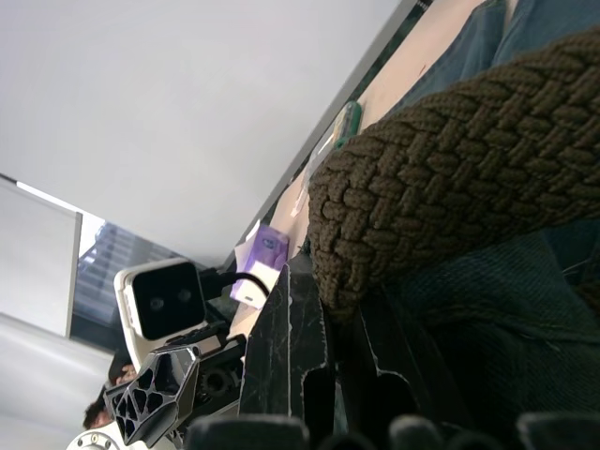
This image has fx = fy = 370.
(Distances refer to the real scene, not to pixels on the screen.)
point (506, 322) → point (369, 33) length: 29.9in.
point (547, 386) → point (190, 417) length: 4.8in.
point (506, 322) camera depth: 3.6in.
direct distance point (417, 74)–point (510, 307): 17.1in.
point (547, 386) distance to camera: 3.4in.
extra camera distance point (172, 262) compared to point (510, 307): 4.8in.
